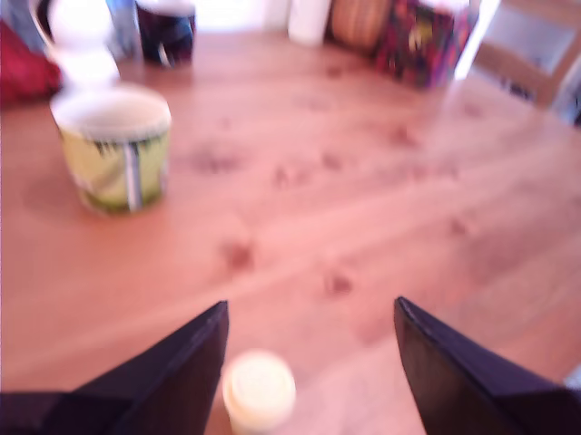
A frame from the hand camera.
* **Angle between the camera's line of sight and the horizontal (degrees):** 39
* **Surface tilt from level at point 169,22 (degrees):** 89
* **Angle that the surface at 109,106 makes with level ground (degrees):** 75
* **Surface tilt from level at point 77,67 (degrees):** 69
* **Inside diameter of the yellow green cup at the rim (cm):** 7.6
